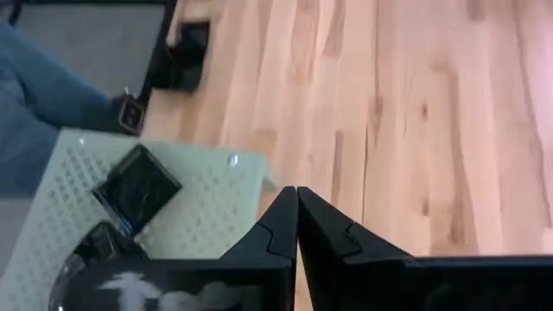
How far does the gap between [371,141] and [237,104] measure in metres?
0.22

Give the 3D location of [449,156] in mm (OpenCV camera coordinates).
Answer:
(244, 4, 393)

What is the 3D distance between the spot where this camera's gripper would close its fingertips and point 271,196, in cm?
30.3

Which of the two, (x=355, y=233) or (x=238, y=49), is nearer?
(x=355, y=233)

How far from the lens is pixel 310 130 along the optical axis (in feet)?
1.41

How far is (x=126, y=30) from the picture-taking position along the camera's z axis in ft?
5.21

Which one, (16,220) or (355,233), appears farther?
(16,220)

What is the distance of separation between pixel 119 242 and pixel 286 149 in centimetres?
25.3

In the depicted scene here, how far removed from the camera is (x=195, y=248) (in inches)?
9.98

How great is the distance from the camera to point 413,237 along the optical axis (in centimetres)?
37.0

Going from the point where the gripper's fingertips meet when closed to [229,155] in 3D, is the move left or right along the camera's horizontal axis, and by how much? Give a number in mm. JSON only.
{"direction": "left", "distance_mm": 56}

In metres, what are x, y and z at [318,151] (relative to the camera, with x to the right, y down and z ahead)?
(0.063, -0.003, 0.420)

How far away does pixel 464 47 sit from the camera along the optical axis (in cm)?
43.8

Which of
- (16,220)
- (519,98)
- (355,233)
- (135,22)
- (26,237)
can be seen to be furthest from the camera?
(135,22)

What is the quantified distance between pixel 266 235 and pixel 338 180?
1.141ft

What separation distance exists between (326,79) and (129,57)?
1446 mm

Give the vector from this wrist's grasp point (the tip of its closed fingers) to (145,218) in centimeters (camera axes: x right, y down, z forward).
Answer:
(-12.8, 3.9, 14.3)

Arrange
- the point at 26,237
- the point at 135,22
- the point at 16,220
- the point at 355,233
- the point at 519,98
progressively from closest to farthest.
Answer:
the point at 355,233, the point at 26,237, the point at 519,98, the point at 16,220, the point at 135,22

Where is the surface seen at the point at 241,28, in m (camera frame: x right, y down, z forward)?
(-0.062, -0.223, 0.503)

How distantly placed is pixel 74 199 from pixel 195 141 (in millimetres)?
196

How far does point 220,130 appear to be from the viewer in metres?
0.45

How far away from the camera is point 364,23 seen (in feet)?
1.55

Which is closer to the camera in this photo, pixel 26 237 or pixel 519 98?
pixel 26 237

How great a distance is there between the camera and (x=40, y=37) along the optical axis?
1652 mm

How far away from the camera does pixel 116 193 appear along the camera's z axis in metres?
0.26

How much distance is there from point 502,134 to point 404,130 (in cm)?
13.2

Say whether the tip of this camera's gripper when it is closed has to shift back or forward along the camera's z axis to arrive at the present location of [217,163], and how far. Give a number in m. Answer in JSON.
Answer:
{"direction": "forward", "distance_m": 0.165}
